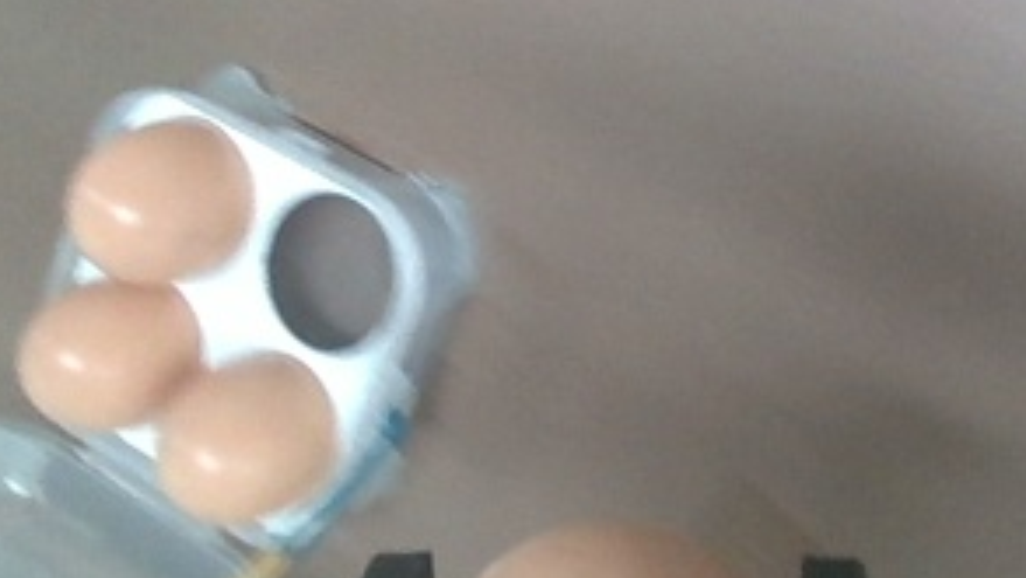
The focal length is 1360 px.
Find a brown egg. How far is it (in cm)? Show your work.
Location: (162, 194)
Opposite edges: (72, 229), (247, 176)
Span in pixels = √((247 - 72)² + (229 - 176)²) = 183 px
True span ≈ 4.3 cm
Distance from the camera = focal length × true span / span in pixels = 1360 × 4.3 / 183 = 32.0 cm
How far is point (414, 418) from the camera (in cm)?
36.1
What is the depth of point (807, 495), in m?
0.333
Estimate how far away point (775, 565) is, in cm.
33.7
